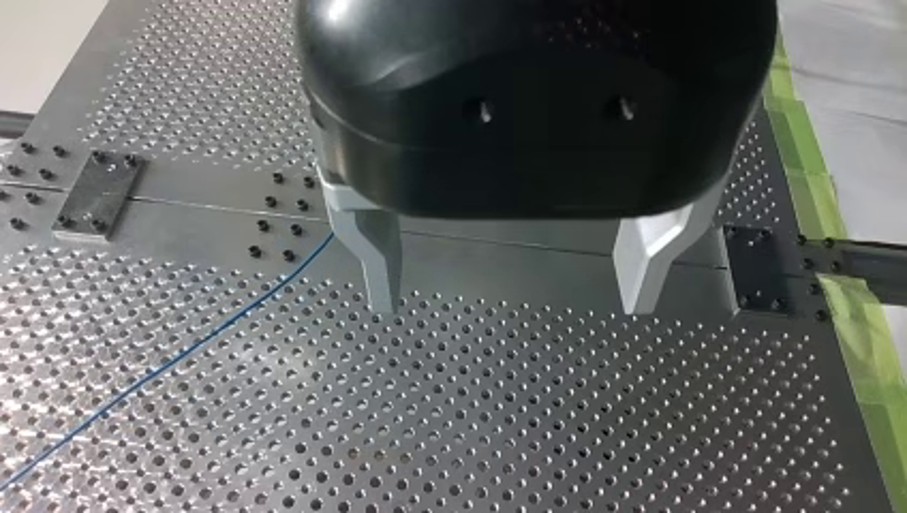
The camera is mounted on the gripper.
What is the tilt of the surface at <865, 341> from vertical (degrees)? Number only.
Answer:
85
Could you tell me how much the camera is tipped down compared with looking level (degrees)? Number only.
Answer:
54
